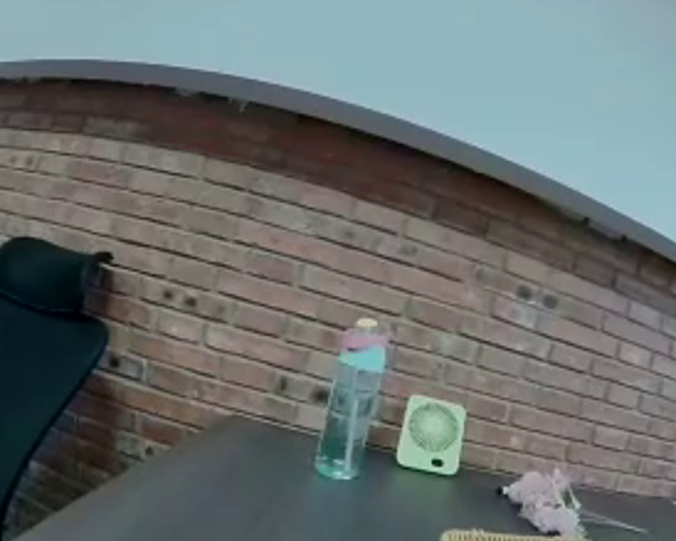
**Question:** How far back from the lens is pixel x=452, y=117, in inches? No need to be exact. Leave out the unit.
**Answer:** 30

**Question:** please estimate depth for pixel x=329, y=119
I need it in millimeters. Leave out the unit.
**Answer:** 893

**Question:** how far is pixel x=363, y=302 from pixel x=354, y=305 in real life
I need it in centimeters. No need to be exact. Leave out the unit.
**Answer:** 2

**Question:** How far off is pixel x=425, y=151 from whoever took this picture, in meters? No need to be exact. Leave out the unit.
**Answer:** 0.90

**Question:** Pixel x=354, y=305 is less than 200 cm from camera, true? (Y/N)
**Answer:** Y

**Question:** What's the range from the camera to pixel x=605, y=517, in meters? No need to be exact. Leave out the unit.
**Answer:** 0.50

